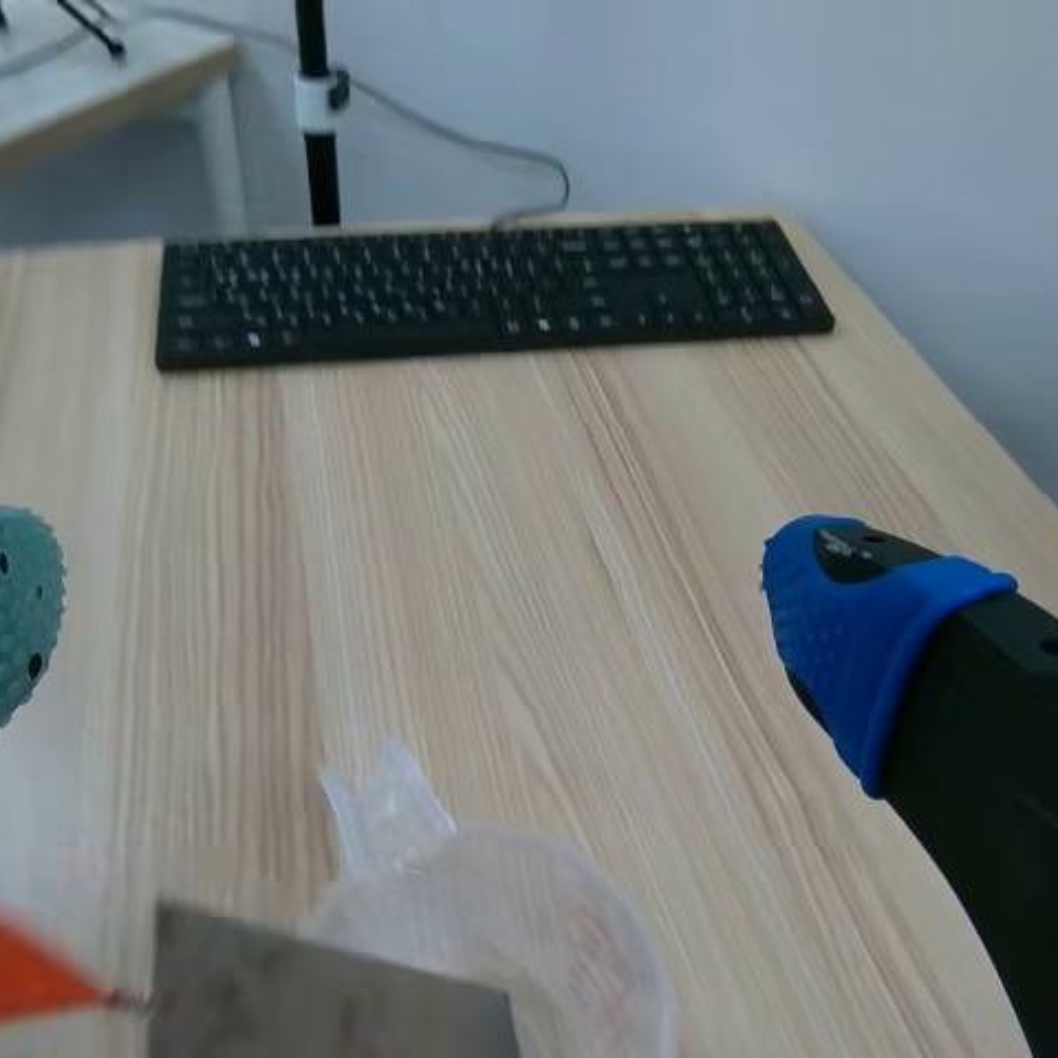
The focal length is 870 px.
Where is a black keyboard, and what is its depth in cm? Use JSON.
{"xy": [481, 287], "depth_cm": 53.9}
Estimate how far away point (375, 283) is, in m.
0.532
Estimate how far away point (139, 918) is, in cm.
29.4
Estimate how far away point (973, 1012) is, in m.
0.289
